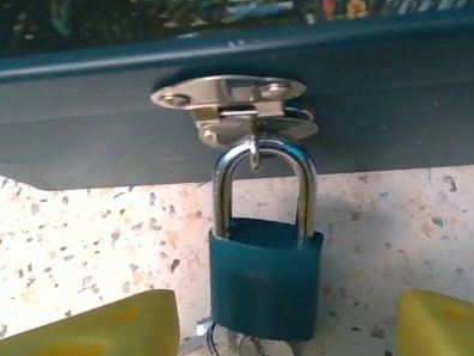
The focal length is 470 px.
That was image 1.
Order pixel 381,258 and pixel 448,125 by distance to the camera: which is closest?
pixel 448,125
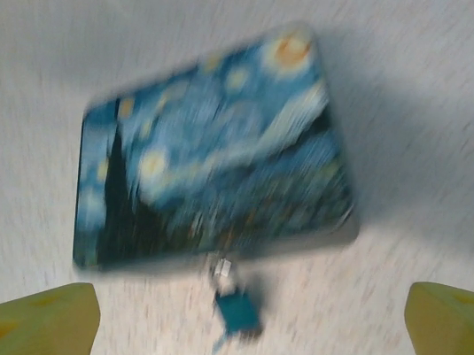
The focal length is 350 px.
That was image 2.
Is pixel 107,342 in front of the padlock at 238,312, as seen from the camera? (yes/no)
no
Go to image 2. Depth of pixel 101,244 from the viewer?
21.4 centimeters
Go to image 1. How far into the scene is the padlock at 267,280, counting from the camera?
9.4 centimeters
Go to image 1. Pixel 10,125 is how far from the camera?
9.0 centimeters
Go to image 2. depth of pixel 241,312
22.3 centimeters
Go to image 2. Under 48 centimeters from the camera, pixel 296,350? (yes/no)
yes
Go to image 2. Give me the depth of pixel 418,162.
23.3 centimeters
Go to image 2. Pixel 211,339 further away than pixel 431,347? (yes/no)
yes
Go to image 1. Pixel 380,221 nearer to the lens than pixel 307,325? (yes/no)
no
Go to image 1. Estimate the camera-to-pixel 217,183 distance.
9.3 centimeters
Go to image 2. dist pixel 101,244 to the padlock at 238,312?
9.6 centimeters
